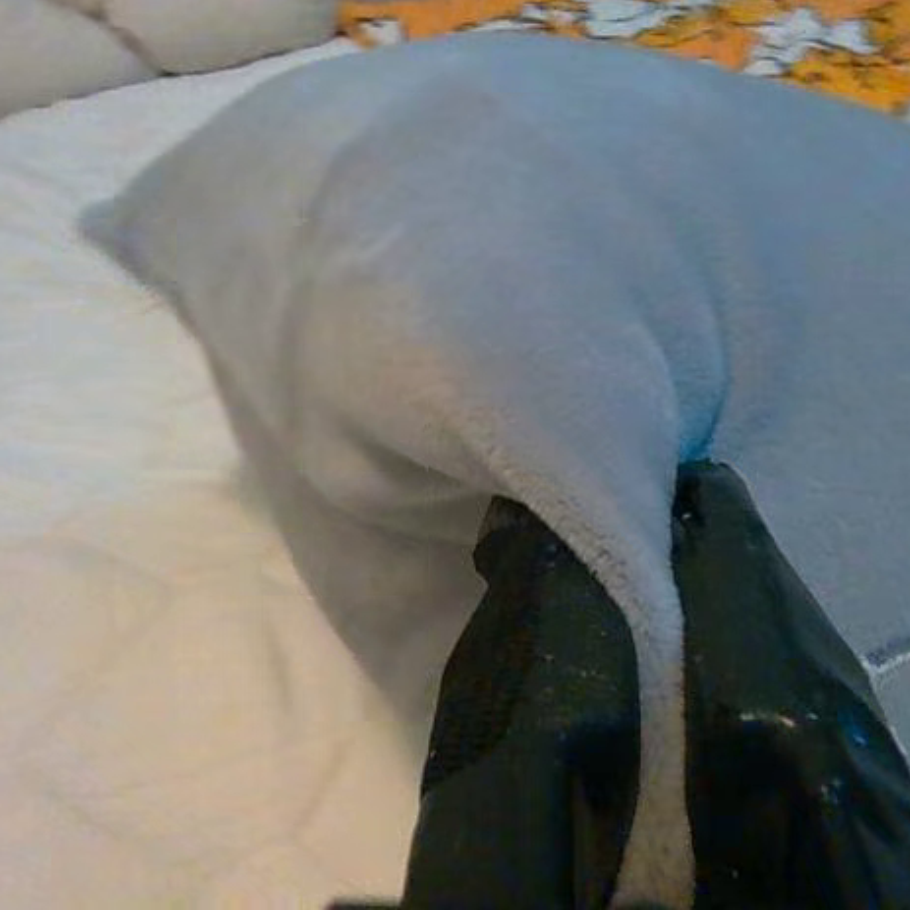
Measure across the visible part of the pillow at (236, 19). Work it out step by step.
Physical span ≈ 26.0 cm
Endpoints: (95, 19), (333, 19)
Span in pixels = 333 - 95 = 238 px
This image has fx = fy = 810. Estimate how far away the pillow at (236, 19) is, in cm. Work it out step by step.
Distance from the camera = focal length · physical span / span in pixels = 810 · 26.0 / 238 = 88.5 cm
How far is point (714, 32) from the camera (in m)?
0.869
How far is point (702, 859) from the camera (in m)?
0.063
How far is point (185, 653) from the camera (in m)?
0.329
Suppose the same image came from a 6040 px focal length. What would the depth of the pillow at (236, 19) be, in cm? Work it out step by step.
Distance from the camera = focal length · physical span / span in pixels = 6040 · 26.0 / 238 = 659.8 cm
